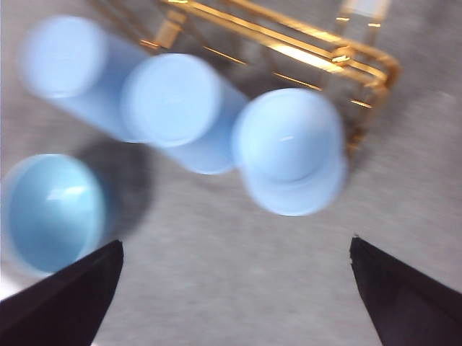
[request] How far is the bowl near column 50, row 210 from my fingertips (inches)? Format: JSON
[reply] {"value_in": 13.1}
